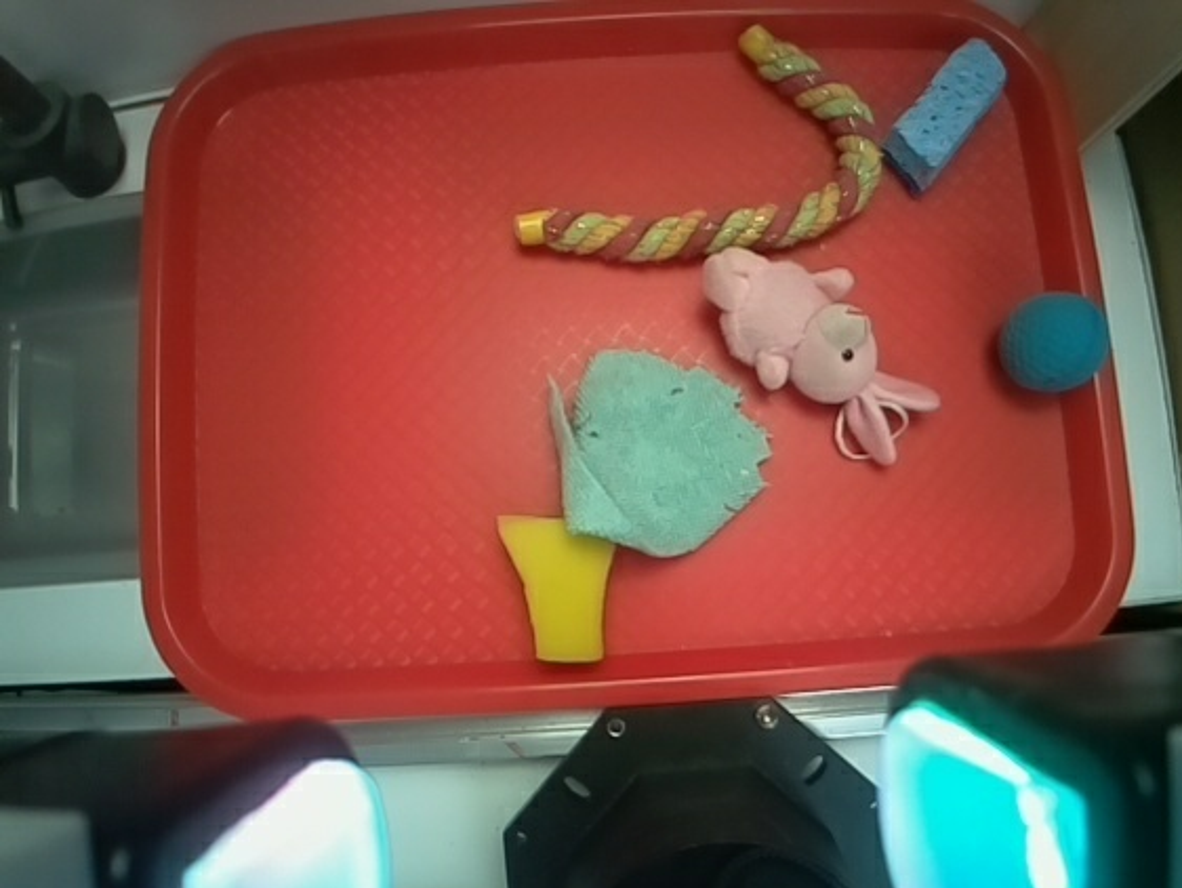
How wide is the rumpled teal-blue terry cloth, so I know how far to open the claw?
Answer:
8.8 cm.
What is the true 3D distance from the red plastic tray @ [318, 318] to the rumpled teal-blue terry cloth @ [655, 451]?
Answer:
15.4 cm.
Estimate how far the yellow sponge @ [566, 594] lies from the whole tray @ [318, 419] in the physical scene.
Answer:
13.0 cm.
